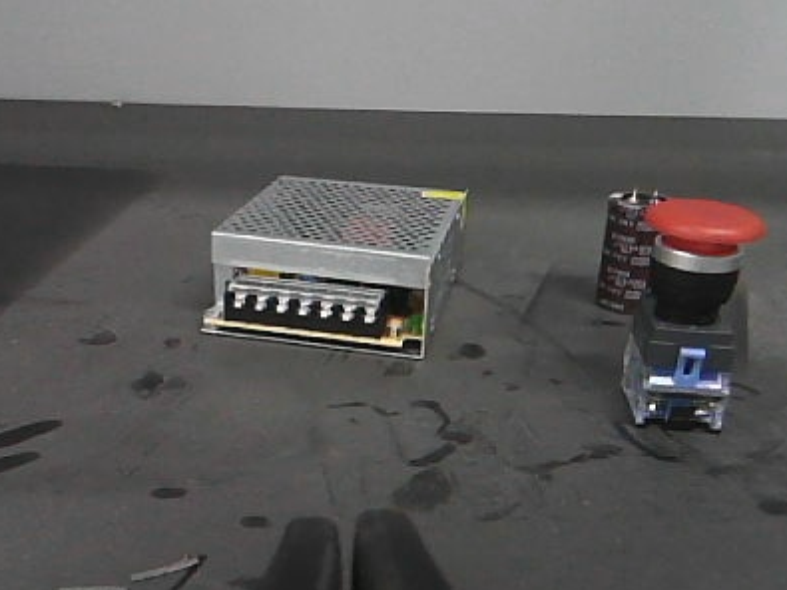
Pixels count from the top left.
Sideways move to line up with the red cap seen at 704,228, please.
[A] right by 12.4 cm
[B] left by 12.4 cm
A

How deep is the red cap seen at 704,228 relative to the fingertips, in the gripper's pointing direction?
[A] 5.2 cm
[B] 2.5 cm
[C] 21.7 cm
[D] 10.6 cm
C

